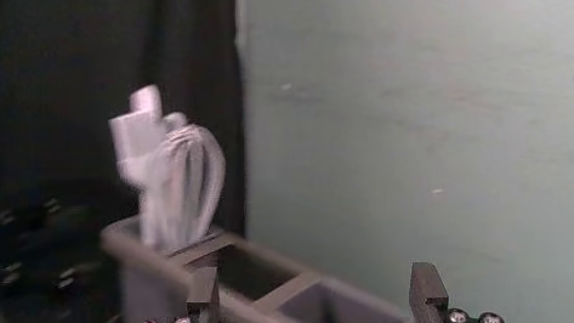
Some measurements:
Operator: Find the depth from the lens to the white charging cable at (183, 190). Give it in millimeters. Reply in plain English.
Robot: Approximately 352 millimeters.
